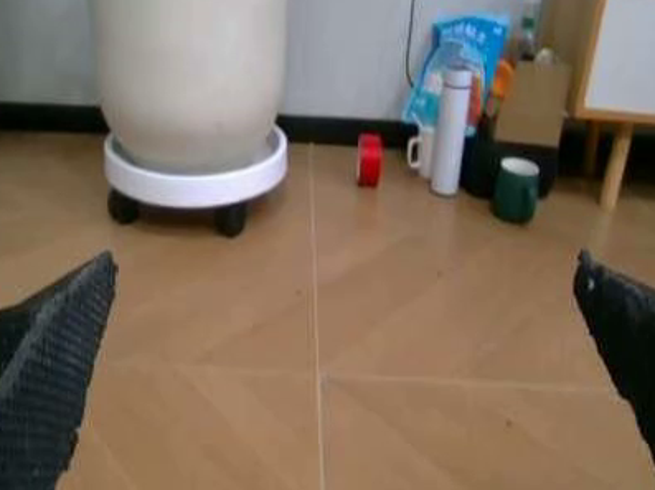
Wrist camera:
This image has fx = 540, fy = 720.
Q: If I'm looking through this camera, how far away is the spot at 324,428? Round it.
A: around 2 ft
Q: Checking: how far is the spot at 312,7 from my camera right now? Round it.
A: around 5 ft
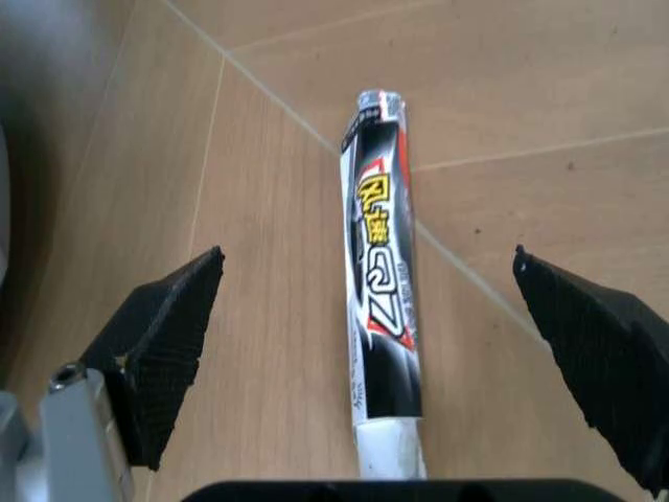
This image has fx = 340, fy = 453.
Q: If I'm looking through this camera, how far away is the spot at 475,21? Round it.
A: around 1 ft
Q: Checking: how far is the spot at 415,98 from my camera right now? Round it.
A: around 1 ft
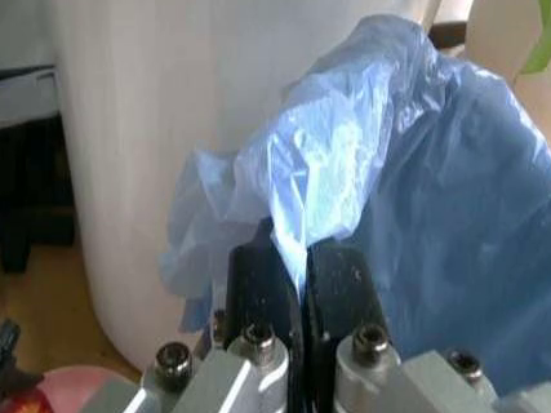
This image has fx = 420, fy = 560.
Q: If I'm looking through this camera, how far away is the spot at 26,201? Round it.
A: around 2 ft
Q: Checking: how far is the spot at 106,75 from my camera right now? Round it.
A: around 1 ft
